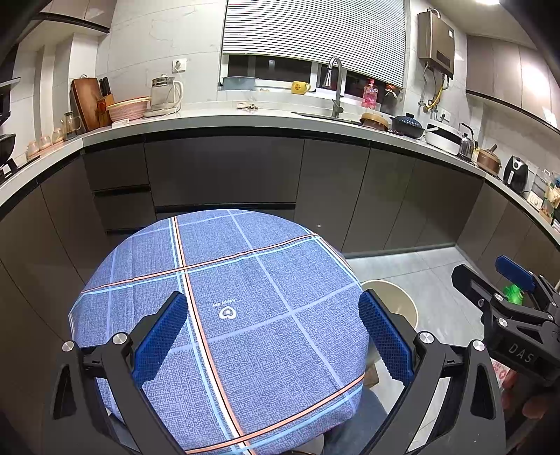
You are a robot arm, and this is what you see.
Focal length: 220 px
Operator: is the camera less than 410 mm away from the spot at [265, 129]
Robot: No.
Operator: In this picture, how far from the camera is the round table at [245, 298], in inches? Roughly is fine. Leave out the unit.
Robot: 14
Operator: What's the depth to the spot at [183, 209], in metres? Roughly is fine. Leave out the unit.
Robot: 0.92
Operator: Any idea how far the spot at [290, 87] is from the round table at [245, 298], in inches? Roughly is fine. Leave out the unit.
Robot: 57
